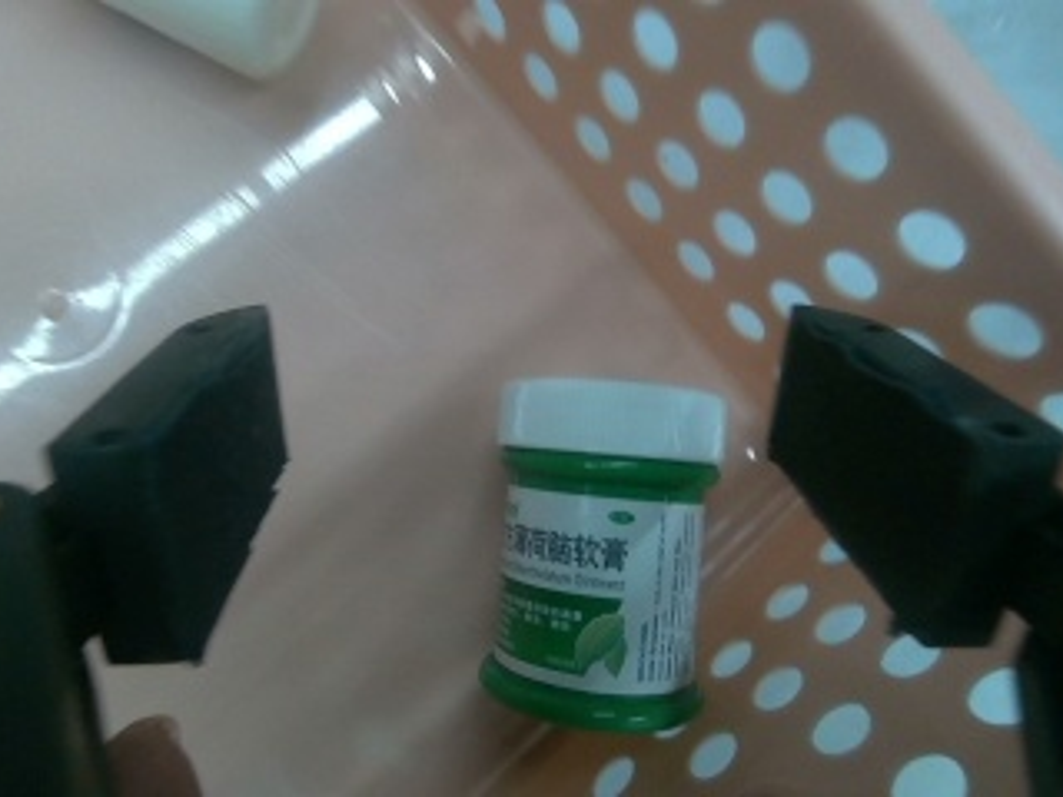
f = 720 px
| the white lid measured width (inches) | 0.4 |
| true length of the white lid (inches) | 1.5 |
